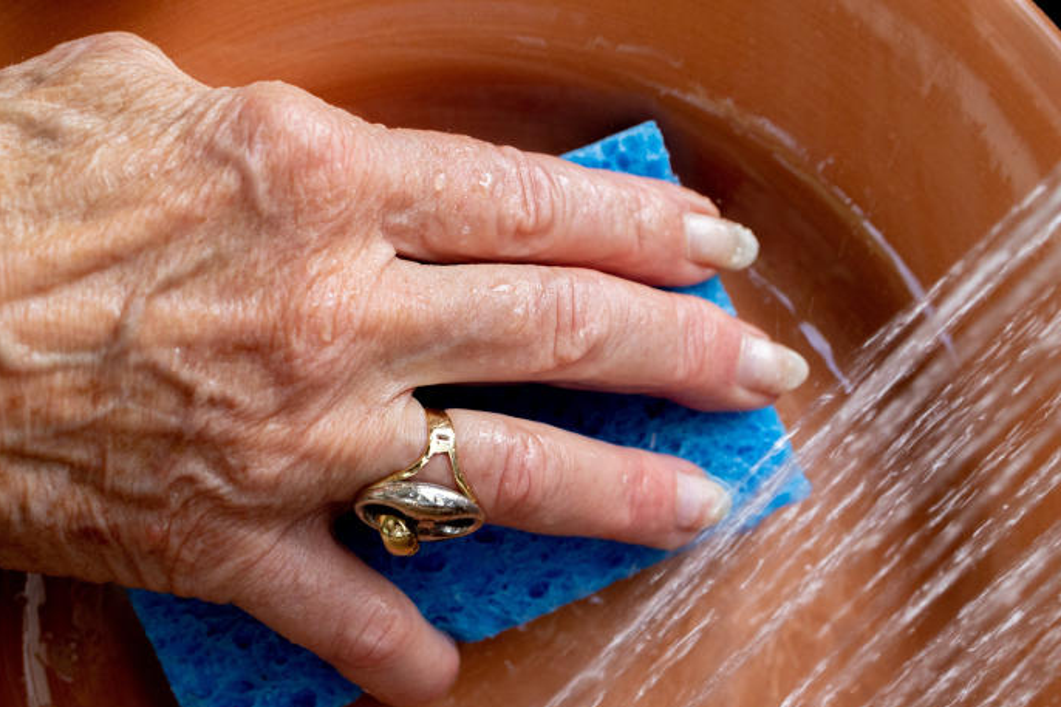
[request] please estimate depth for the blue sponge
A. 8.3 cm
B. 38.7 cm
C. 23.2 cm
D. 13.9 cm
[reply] C. 23.2 cm
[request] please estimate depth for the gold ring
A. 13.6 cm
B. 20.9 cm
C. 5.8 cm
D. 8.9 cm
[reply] B. 20.9 cm
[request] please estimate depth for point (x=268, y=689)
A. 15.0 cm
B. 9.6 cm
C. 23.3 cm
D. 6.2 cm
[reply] C. 23.3 cm
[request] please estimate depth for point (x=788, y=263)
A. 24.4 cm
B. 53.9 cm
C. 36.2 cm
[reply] A. 24.4 cm
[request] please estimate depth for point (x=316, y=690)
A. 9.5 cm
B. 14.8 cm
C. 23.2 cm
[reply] C. 23.2 cm
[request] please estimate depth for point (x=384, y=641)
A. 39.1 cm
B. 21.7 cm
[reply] B. 21.7 cm
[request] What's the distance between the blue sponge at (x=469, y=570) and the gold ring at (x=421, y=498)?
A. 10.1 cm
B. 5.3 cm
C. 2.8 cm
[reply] C. 2.8 cm
